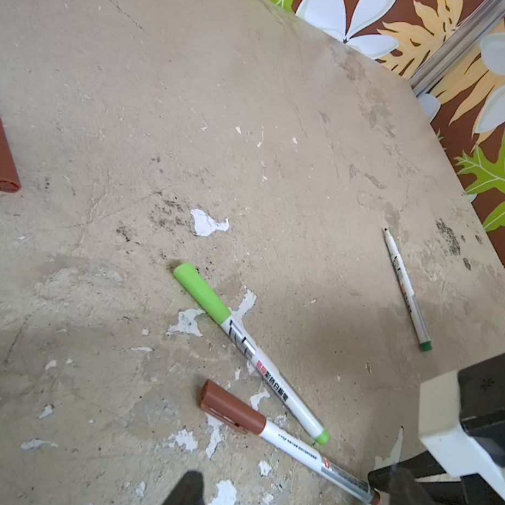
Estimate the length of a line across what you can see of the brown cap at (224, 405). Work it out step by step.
Physical size ≈ 4.1 cm
Edges: (202, 392), (262, 430)
Apparent size = √((262 - 202)² + (430 - 392)²) = 71 px
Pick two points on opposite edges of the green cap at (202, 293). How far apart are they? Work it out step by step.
Physical size ≈ 4.2 cm
Edges: (179, 265), (225, 320)
Apparent size = √((225 - 179)² + (320 - 265)²) = 72 px
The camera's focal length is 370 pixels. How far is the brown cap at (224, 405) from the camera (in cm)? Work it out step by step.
Distance from the camera = focal length × physical size / apparent size = 370 × 4.1 / 71 = 21.4 cm
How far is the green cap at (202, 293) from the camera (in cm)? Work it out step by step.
Distance from the camera = focal length × physical size / apparent size = 370 × 4.2 / 72 = 21.6 cm
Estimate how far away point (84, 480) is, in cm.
16.1
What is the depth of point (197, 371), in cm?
21.4
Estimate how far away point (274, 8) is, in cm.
47.6
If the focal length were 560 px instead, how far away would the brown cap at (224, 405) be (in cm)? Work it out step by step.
Distance from the camera = focal length × physical size / apparent size = 560 × 4.1 / 71 = 32.3 cm
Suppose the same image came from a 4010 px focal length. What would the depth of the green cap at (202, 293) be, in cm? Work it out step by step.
Distance from the camera = focal length × physical size / apparent size = 4010 × 4.2 / 72 = 233.9 cm
